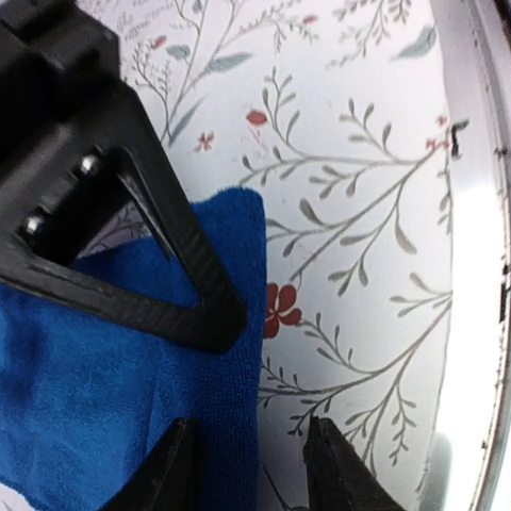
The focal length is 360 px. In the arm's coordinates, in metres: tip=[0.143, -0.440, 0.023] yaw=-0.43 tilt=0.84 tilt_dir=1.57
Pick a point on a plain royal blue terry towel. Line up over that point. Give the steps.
Plain royal blue terry towel: pixel (70, 394)
Where the gripper would land: (276, 423)
Gap right in the picture: about -0.087 m
Gap up in the picture: about 0.003 m
Picture right, in the arm's axes = (cos(yaw), sin(yaw)) = (cos(-0.43), sin(-0.43)) = (0.909, -0.417)
Picture up, in the arm's axes = (-sin(yaw), cos(yaw)) = (0.417, 0.909)
Move = gap right * picture right + gap up * picture up = -0.087 * (0.909, -0.417) + 0.003 * (0.417, 0.909) = (-0.078, 0.039) m
Goal = tip + move = (0.143, -0.440) + (-0.078, 0.039) = (0.065, -0.401) m
Length of the move = sqrt((-0.078)^2 + 0.039^2) = 0.087 m
Lined up before the move (within 0.02 m)? 0.087 >= 0.02, so no
